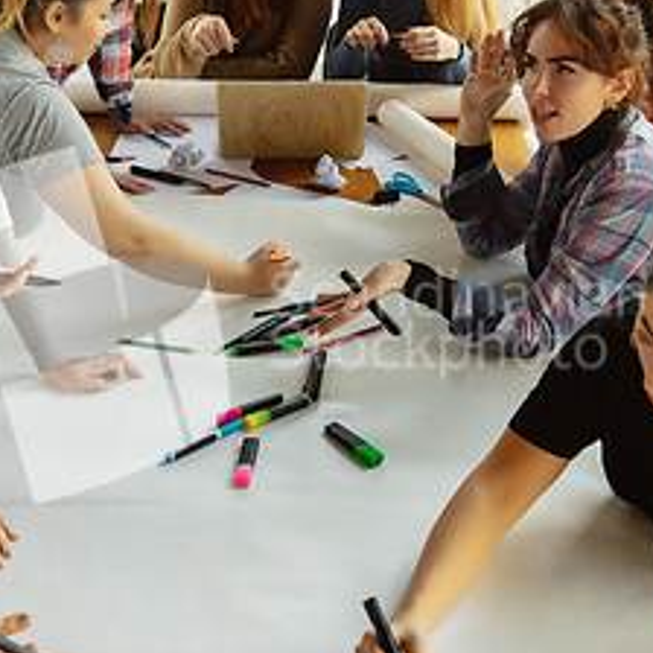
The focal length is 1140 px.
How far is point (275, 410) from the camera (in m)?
1.318
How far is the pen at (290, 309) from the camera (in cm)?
153.5
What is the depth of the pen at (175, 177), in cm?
191.0
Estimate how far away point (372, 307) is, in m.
1.520
